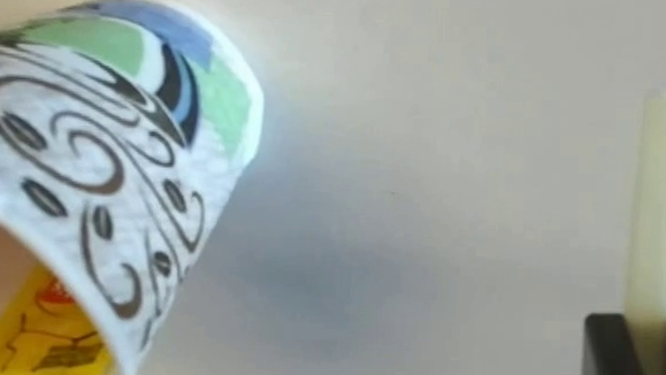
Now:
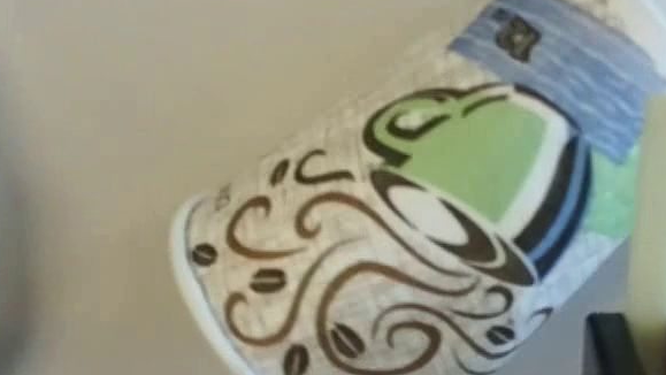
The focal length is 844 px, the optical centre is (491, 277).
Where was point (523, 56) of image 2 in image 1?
moved
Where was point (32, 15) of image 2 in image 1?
out of view
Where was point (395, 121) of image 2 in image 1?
moved
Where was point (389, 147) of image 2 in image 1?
moved
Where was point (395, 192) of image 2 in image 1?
moved
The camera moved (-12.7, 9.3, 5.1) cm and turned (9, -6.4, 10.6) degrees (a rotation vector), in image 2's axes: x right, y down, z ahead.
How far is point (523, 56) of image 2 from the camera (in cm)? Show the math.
Same point in image 1: it moved, so can't triangulate
Depth: about 17.6 cm
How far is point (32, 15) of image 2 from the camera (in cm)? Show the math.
Same point in image 1: out of view, so can't triangulate
Depth: about 24.1 cm
